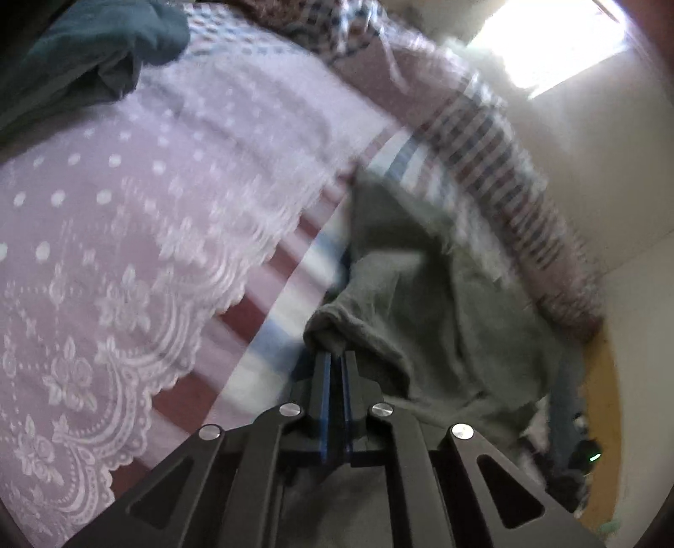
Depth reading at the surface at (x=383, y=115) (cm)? I'd say 42.6 centimeters.
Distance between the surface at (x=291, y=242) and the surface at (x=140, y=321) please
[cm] approx 11.2 centimeters
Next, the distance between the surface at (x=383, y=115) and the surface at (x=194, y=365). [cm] 53.5 centimeters or so.
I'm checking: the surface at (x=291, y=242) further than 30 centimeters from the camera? no
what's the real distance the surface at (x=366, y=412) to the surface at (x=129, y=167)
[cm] It's about 17.0 centimeters.
